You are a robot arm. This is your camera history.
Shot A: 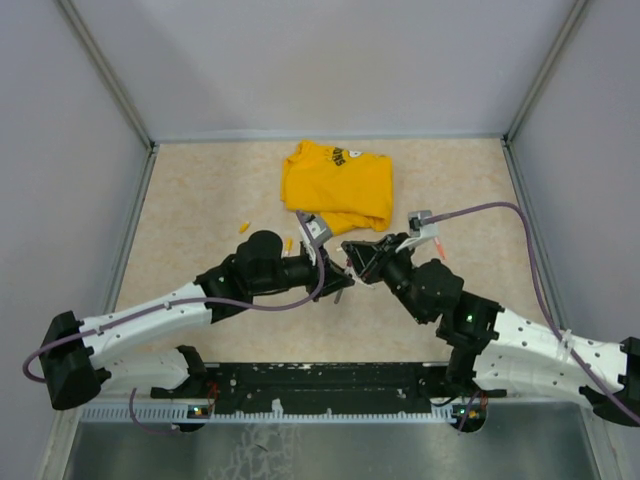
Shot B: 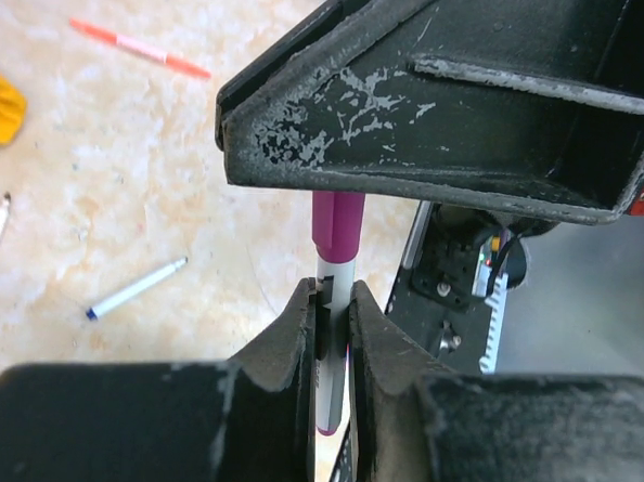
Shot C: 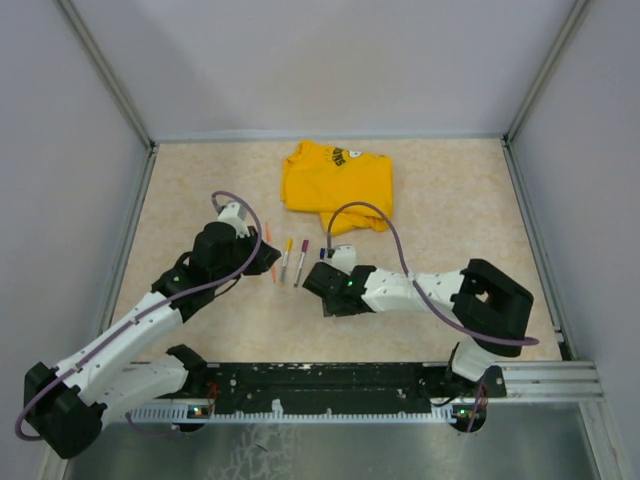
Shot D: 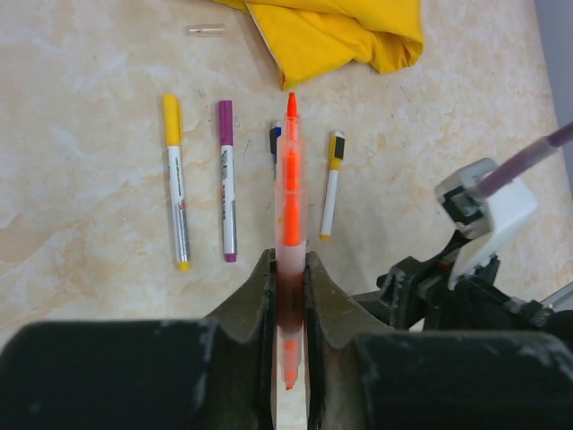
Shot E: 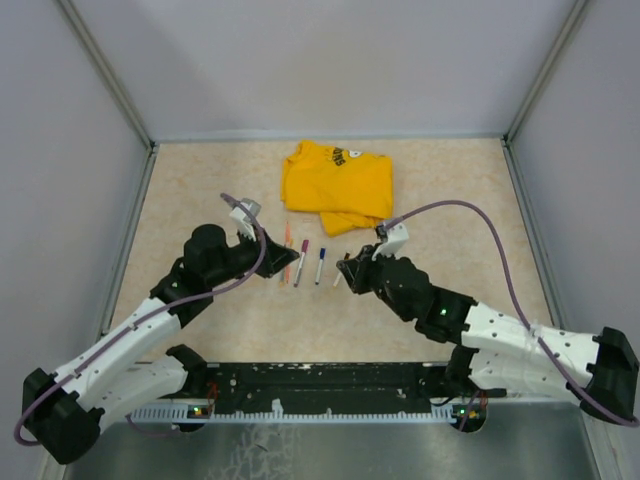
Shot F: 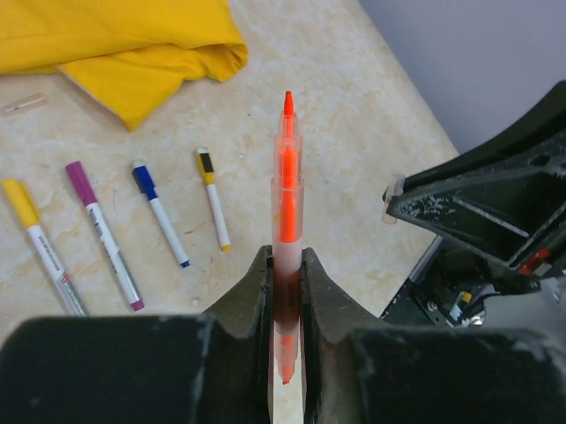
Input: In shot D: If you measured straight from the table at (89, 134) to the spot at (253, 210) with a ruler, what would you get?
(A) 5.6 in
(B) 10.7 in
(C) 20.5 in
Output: (A) 5.6 in
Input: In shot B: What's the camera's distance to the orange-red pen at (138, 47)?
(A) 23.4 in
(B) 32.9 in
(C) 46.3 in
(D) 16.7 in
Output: (D) 16.7 in
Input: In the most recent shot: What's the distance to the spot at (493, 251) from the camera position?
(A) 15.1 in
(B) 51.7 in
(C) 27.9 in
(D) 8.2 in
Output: (D) 8.2 in
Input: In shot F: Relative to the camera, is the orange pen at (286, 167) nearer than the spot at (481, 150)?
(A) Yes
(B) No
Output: (A) Yes
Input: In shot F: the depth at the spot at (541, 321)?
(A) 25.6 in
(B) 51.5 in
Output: (A) 25.6 in
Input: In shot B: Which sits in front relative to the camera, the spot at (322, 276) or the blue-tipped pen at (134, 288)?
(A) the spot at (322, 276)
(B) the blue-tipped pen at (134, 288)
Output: (A) the spot at (322, 276)
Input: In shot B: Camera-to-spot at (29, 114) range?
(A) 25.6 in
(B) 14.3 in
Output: (B) 14.3 in
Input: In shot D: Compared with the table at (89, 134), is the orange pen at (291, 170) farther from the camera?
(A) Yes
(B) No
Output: (B) No
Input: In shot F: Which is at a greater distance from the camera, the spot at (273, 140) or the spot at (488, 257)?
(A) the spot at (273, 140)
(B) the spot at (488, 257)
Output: (A) the spot at (273, 140)
